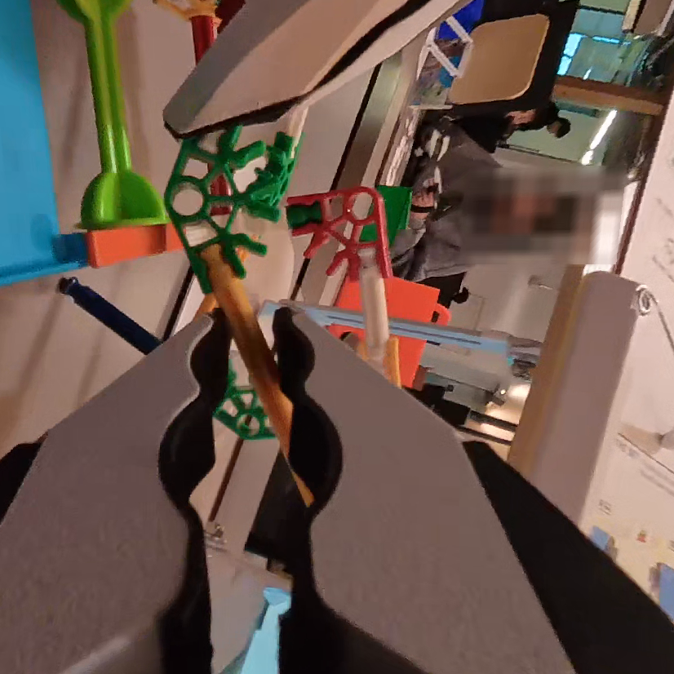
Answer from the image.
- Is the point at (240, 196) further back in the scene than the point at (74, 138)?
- No
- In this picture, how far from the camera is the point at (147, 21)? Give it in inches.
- 7.3 inches
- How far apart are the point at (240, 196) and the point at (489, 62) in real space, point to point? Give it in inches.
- 88.4 inches
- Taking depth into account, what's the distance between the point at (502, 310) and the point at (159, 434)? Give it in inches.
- 168.7 inches
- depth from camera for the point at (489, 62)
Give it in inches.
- 85.6 inches
